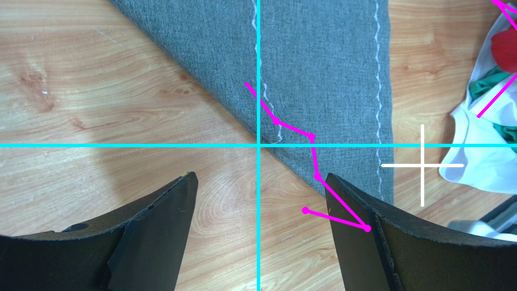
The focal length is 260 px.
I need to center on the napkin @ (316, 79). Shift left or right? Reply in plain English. Right, judging by the image.
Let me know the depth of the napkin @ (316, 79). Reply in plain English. It's 0.261 m away.
